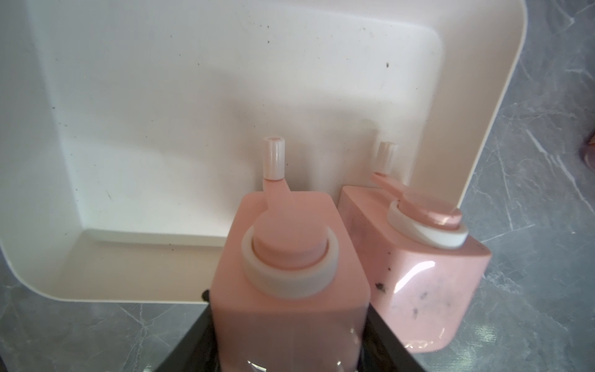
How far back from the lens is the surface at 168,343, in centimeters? 21.0 centimeters
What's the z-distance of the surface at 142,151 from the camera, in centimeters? 14.4 centimeters
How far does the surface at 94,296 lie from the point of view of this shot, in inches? 5.3 inches
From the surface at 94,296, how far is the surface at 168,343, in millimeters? 112 millimeters
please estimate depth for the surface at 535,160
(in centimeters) 17.0 centimeters
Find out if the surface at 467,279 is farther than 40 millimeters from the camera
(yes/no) yes
